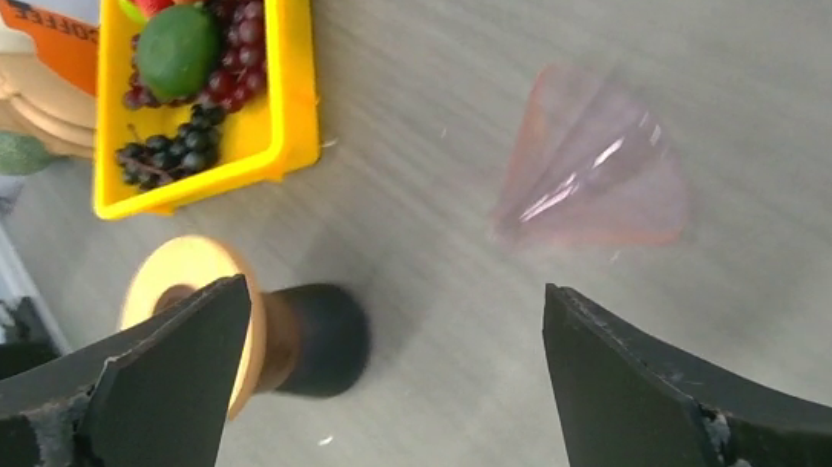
Q1. Find the depth of the yellow tray at pixel (267, 152). Answer in inches. Tell me briefly.
A1. Roughly 18.0 inches from the viewpoint.

Q2. For this image, determine the depth of the green avocado at pixel (178, 49). Answer in inches. Tell me briefly.
A2. Approximately 19.6 inches.

Q3. Distance, the yellow tray at pixel (267, 152) to the green avocado at pixel (178, 49) (inches)? Tell me briefly.
A3. ~5.2 inches

Q4. Is the green avocado at pixel (178, 49) more than 6 inches in width? Reply YES or NO.
A4. NO

